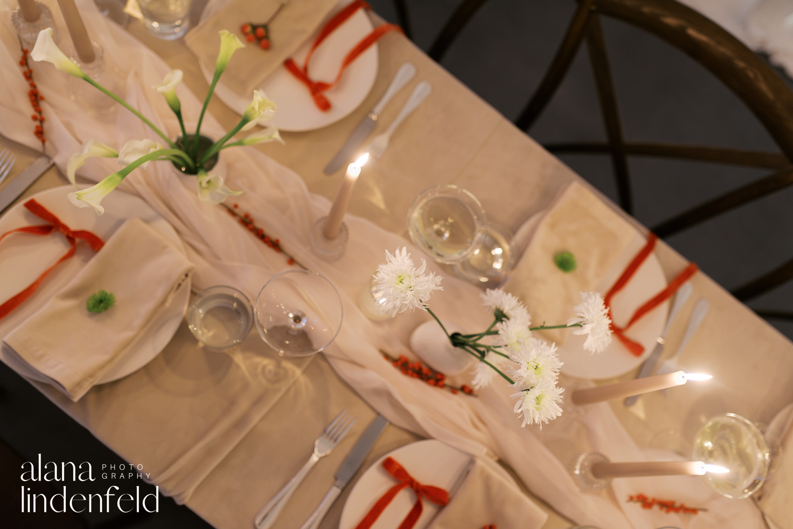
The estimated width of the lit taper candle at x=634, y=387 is 2.0 centimetres.
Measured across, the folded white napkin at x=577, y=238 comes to 12.7 centimetres.
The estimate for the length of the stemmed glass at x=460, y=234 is 17.7 centimetres.
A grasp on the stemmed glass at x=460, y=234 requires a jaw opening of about 10.4 centimetres.
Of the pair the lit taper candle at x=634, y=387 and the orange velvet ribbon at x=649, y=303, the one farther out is the orange velvet ribbon.
